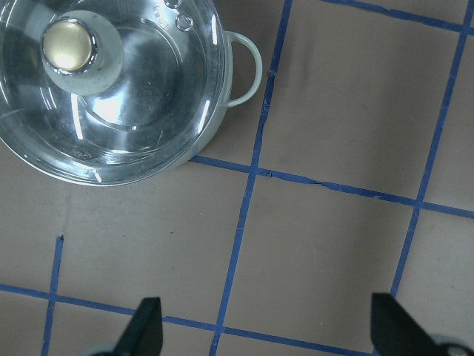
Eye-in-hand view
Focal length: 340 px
Input: By how much should the gripper move forward to bring its tips level with the lid seen at (94,79) in m?
Output: 0.140
Input: is the lid seen at (94,79) more right than the gripper fingers
(Y/N)
Output: N.
